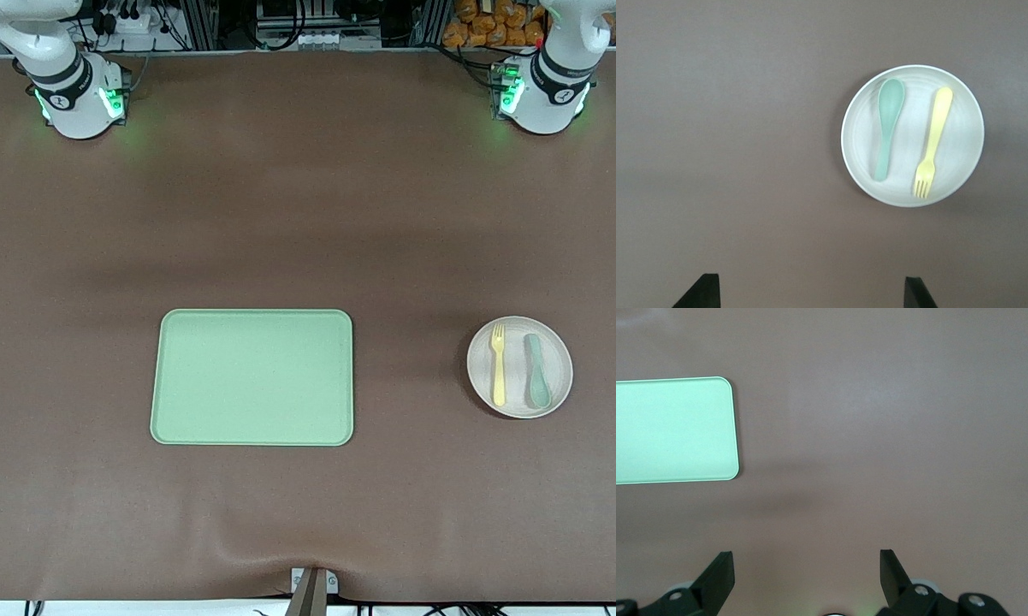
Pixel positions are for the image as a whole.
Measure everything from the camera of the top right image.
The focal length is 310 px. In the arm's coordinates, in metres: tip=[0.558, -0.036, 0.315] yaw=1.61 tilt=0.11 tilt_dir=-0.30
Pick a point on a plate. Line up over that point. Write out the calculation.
Plate: at (967, 131)
Where the gripper would land: (832, 176)
Offset right in the image ≈ 0.195 m
Offset up in the image ≈ 0.065 m
Image right, in the arm's axes = (cos(yaw), sin(yaw)) = (cos(1.61), sin(1.61)) = (-0.039, 0.999)
Image up, in the arm's axes = (-sin(yaw), cos(yaw)) = (-0.999, -0.039)
Move = offset right · image right + offset up · image up = 0.195 · (-0.039, 0.999) + 0.065 · (-0.999, -0.039) = (-0.073, 0.192) m
New position = tip + move = (0.558, -0.036) + (-0.073, 0.192) = (0.485, 0.156) m
Distance to move = √((-0.073)² + 0.192²) = 0.205 m
Lined up before the move (within 0.02 m)? 0.205 ≥ 0.02, so no
